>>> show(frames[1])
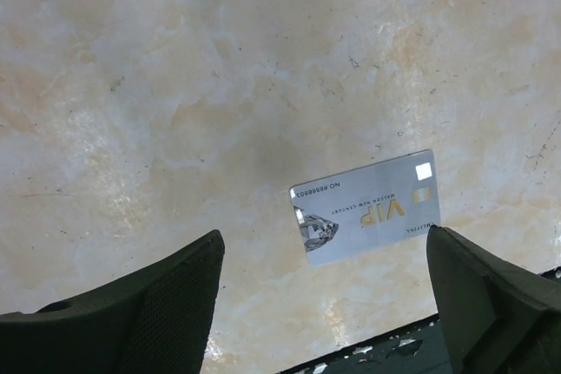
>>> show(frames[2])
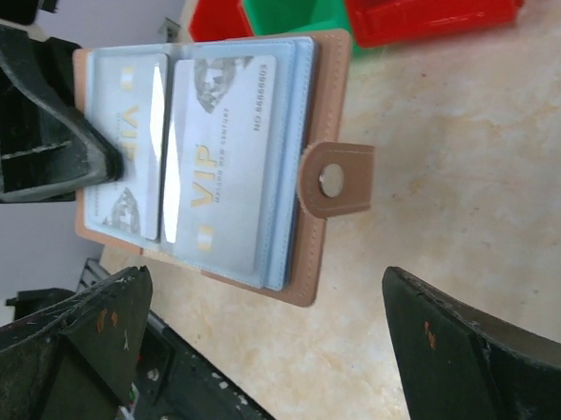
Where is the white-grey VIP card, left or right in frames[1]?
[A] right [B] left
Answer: A
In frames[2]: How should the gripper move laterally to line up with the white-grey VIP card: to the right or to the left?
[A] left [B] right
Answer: A
